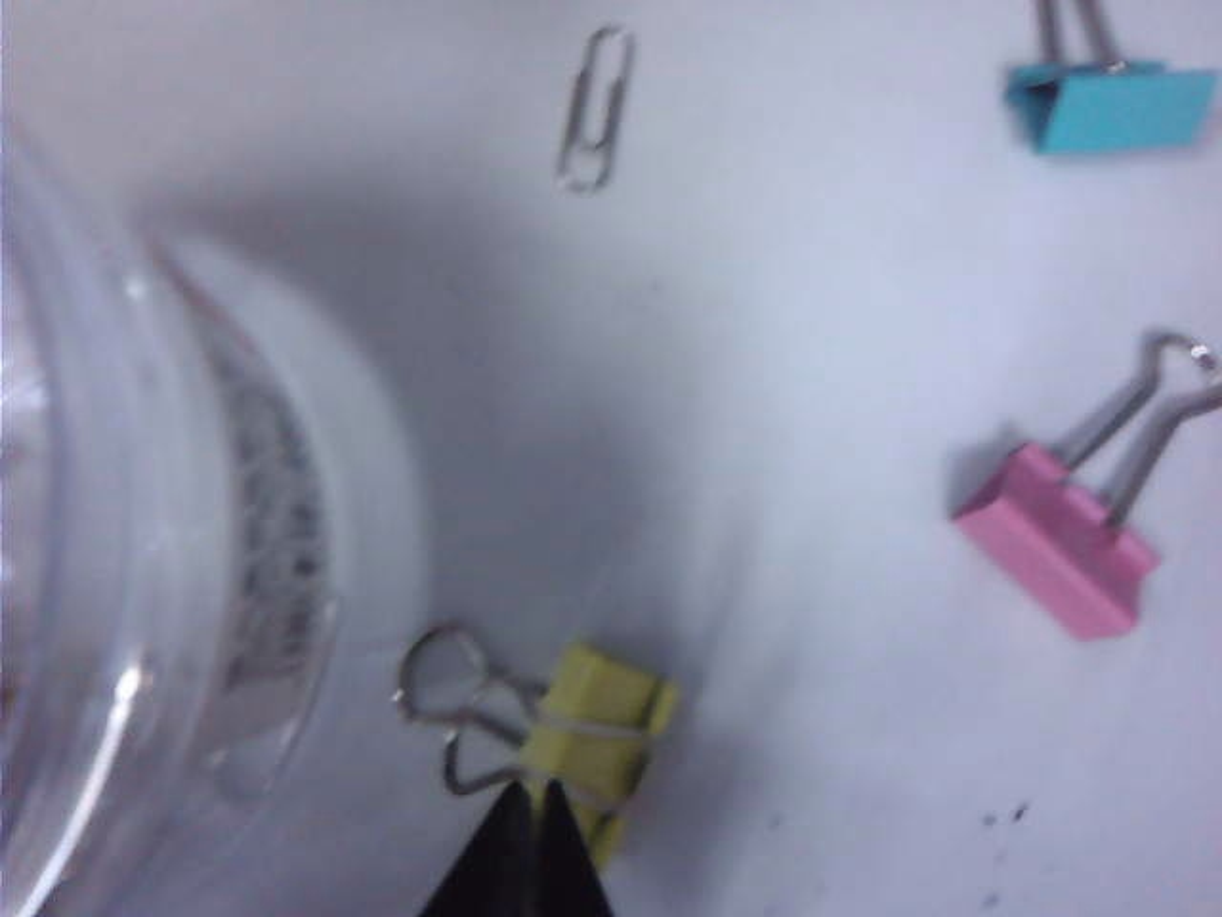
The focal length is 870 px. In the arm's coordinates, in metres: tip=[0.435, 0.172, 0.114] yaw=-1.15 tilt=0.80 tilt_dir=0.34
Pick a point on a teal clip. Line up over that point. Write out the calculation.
Teal clip: at (1114, 104)
Spot straight below the gripper: (542, 770)
Error right in the picture ≈ 0.082 m
Error up in the picture ≈ 0.098 m
Picture right, in the arm's axes = (cos(yaw), sin(yaw)) = (cos(-1.15), sin(-1.15)) = (0.408, -0.913)
Picture up, in the arm's axes = (-sin(yaw), cos(yaw)) = (0.913, 0.408)
Move = error right × picture right + error up × picture up = 0.082 × (0.408, -0.913) + 0.098 × (0.913, 0.408) = (0.123, -0.035) m
Goal = tip + move = (0.435, 0.172) + (0.123, -0.035) = (0.558, 0.137) m
Distance to move = √(0.123² + (-0.035)²) = 0.128 m
Lined up before the move (within 0.02 m)? 0.128 ≥ 0.02, so no
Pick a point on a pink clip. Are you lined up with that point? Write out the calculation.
Pink clip: at (1060, 547)
Spot straight below the gripper: (542, 770)
Error right in the picture ≈ 0.071 m
Error up in the picture ≈ 0.031 m
Picture right, in the arm's axes = (cos(yaw), sin(yaw)) = (cos(-1.15), sin(-1.15)) = (0.408, -0.913)
Picture up, in the arm's axes = (-sin(yaw), cos(yaw)) = (0.913, 0.408)
Move = error right × picture right + error up × picture up = 0.071 × (0.408, -0.913) + 0.031 × (0.913, 0.408) = (0.057, -0.052) m
Goal = tip + move = (0.435, 0.172) + (0.057, -0.052) = (0.492, 0.120) m
Distance to move = √(0.057² + (-0.052)²) = 0.077 m
Lined up (within 0.02 m)? 0.077 ≥ 0.02, so no
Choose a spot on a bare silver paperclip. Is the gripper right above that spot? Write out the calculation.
Bare silver paperclip: at (594, 104)
Spot straight below the gripper: (542, 770)
Error right in the picture ≈ 0.003 m
Error up in the picture ≈ 0.100 m
Picture right, in the arm's axes = (cos(yaw), sin(yaw)) = (cos(-1.15), sin(-1.15)) = (0.408, -0.913)
Picture up, in the arm's axes = (-sin(yaw), cos(yaw)) = (0.913, 0.408)
Move = error right × picture right + error up × picture up = 0.003 × (0.408, -0.913) + 0.100 × (0.913, 0.408) = (0.093, 0.038) m
Goal = tip + move = (0.435, 0.172) + (0.093, 0.038) = (0.528, 0.210) m
Distance to move = √(0.093² + 0.038²) = 0.100 m
Lined up (within 0.02 m)? 0.100 ≥ 0.02, so no
